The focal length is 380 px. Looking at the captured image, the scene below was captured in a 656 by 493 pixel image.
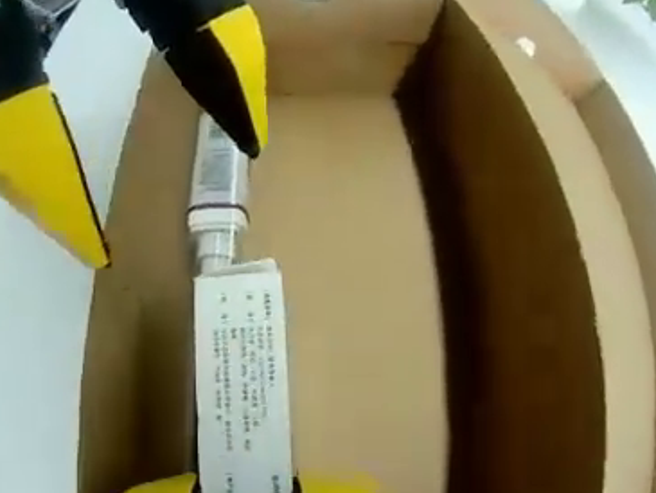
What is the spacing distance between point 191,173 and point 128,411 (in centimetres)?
12.6

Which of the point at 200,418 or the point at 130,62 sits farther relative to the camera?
the point at 130,62

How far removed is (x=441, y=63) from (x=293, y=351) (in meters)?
0.181

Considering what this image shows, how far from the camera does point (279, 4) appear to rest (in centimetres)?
17.7

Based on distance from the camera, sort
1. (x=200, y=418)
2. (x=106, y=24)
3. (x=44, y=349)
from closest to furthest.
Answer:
(x=200, y=418) → (x=44, y=349) → (x=106, y=24)

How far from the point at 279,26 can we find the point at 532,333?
196 millimetres

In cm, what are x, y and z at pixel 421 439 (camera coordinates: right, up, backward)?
(4.8, -8.7, -15.8)

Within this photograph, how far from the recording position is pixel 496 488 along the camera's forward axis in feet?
0.426

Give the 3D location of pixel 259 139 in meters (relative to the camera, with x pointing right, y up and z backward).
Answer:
(-0.021, 0.036, -0.120)

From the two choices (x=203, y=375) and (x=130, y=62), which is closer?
(x=203, y=375)

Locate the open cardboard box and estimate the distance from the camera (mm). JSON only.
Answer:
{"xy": [477, 263], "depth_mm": 180}

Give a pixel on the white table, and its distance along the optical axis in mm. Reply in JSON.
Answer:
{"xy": [17, 389], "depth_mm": 155}

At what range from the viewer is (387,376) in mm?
171

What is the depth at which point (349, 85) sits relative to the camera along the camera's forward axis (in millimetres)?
240

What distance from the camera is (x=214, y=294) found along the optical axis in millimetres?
109

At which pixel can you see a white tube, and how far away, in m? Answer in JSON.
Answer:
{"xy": [220, 179], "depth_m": 0.179}

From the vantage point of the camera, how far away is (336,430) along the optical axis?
0.519 feet

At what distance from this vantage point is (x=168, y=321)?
144 mm

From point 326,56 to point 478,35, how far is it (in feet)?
0.313

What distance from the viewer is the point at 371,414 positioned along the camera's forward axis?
162mm
